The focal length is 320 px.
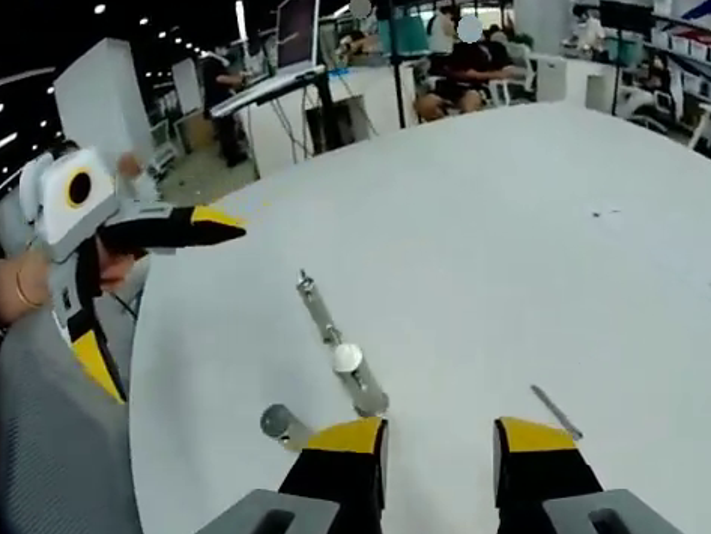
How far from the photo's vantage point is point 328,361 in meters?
0.247

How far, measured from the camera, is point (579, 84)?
224.2 cm

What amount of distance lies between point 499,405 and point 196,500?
0.241 metres

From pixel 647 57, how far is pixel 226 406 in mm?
5392

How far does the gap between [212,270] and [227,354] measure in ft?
0.514

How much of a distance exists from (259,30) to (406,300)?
16.664ft

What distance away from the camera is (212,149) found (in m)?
4.397

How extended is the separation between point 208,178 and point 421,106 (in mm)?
2539

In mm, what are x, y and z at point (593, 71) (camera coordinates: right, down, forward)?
(2343, -2161, 2186)

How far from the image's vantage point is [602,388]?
0.162 metres

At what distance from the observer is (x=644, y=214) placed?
0.933 feet

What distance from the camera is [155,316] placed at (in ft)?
1.164

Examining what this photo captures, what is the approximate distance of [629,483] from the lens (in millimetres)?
106

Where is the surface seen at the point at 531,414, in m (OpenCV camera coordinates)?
(0.112, 0.098, 0.170)

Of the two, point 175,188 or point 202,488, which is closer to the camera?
point 202,488

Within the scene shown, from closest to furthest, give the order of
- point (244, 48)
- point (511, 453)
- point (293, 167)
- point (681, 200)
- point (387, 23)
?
1. point (511, 453)
2. point (681, 200)
3. point (293, 167)
4. point (387, 23)
5. point (244, 48)

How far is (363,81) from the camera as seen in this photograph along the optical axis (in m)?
1.892

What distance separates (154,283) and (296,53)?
62.5 centimetres

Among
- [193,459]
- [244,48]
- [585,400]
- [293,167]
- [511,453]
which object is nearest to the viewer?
[511,453]

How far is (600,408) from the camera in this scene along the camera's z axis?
153mm

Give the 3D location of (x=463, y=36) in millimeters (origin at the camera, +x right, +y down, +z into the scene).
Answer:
(708, -1773, 1861)

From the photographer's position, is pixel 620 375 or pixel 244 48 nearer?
pixel 620 375
